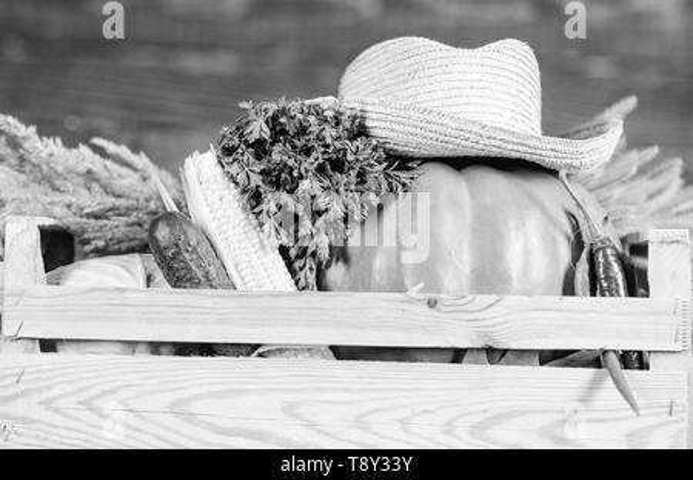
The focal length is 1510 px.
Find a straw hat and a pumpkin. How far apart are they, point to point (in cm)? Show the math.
Straw hat: pixel (465, 105), depth: about 147.7 cm
Pumpkin: pixel (464, 242), depth: about 141.4 cm
Gap across the image: about 13.4 cm
Depth gap = 147.7 - 141.4 = 6.3 cm
Total distance = sqrt(gap across the image^2 + depth gap^2) = sqrt(13.4^2 + 6.3^2) = 14.8 cm
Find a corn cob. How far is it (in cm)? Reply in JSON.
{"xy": [231, 228], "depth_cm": 141.6}
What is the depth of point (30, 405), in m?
1.358
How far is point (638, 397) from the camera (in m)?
1.330
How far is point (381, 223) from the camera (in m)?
1.433
